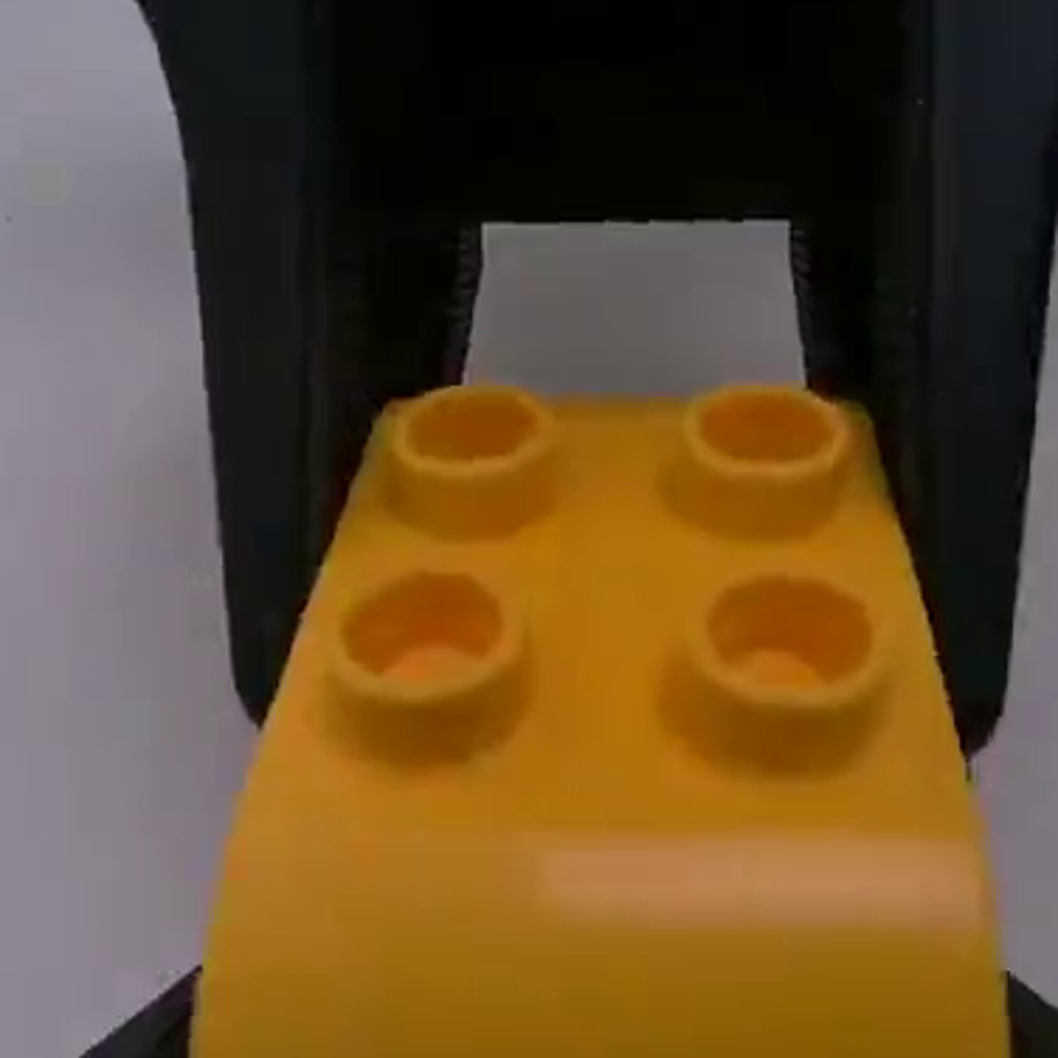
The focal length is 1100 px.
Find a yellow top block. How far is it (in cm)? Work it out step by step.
Location: (603, 977)
Edges: (234, 835), (980, 835)
Size in the image = 980 - 234 = 746 px
Physical size ~ 3.3 cm
Distance from the camera = focal length * physical size / size in the image = 1100 * 3.3 / 746 = 4.9 cm
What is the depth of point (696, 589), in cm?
6.0
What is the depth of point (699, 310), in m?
0.195
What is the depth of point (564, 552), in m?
0.062
